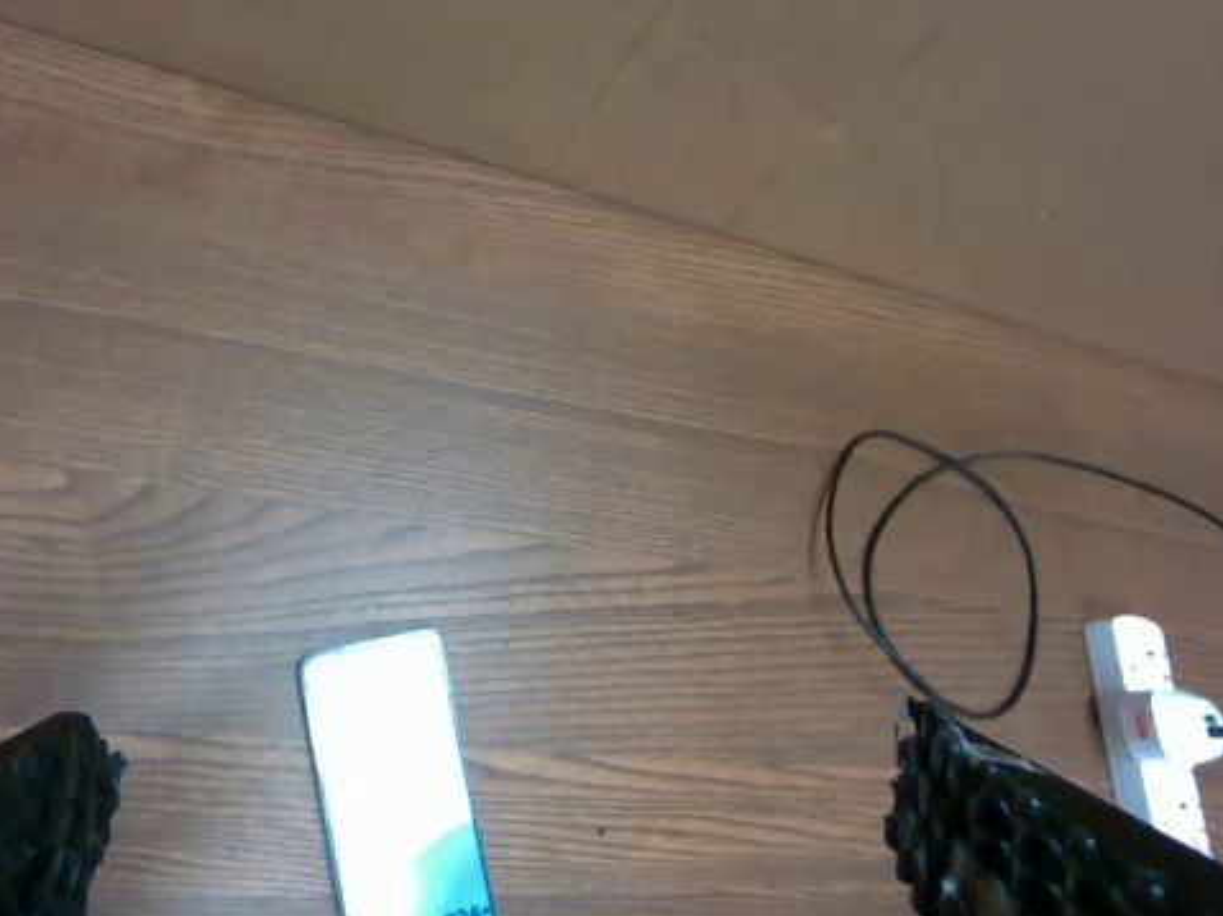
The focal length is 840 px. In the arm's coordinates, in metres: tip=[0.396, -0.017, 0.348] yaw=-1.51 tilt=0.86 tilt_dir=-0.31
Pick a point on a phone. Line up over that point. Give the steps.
Phone: pixel (382, 715)
Spot straight below the gripper: (227, 741)
Offset right in the picture ~ 0.074 m
Offset up in the picture ~ 0.014 m
Picture right, in the arm's axes = (cos(yaw), sin(yaw)) = (cos(-1.51), sin(-1.51)) = (0.061, -0.998)
Picture up, in the arm's axes = (-sin(yaw), cos(yaw)) = (0.998, 0.061)
Move = offset right * picture right + offset up * picture up = 0.074 * (0.061, -0.998) + 0.014 * (0.998, 0.061) = (0.018, -0.073) m
New position = tip + move = (0.396, -0.017) + (0.018, -0.073) = (0.414, -0.090) m
Distance to move = sqrt(0.018**2 + (-0.073)**2) = 0.075 m
Already lined up (within 0.02 m)? 0.075 >= 0.02, so no
